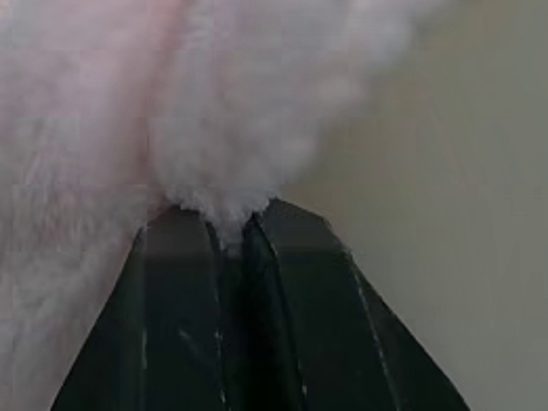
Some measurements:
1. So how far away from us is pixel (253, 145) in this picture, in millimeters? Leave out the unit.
90
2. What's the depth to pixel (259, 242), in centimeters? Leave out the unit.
8.0
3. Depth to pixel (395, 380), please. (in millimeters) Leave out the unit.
69
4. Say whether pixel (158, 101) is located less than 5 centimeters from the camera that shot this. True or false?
False
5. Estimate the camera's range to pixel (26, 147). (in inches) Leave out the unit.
3.9
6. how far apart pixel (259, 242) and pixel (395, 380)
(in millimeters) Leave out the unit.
19
